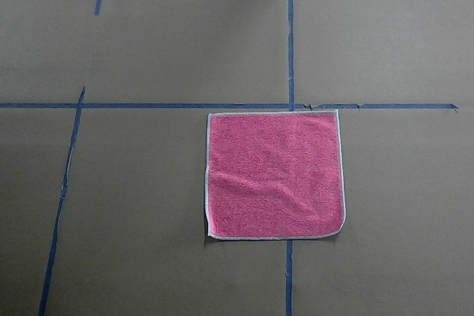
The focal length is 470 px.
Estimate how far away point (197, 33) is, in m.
0.951
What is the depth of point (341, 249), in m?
0.801
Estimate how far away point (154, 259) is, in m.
0.792
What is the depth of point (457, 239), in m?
0.812
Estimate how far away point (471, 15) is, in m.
0.978
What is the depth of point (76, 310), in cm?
76.2
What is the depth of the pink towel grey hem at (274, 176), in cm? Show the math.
Real span ≈ 24.8 cm
Endpoints: (206, 177), (343, 174)
Span in pixels = √((343 − 206)² + (177 − 174)²) = 137 px
Distance from the camera = focal length × real span ÷ span in pixels = 470 × 24.8 ÷ 137 = 85.1 cm
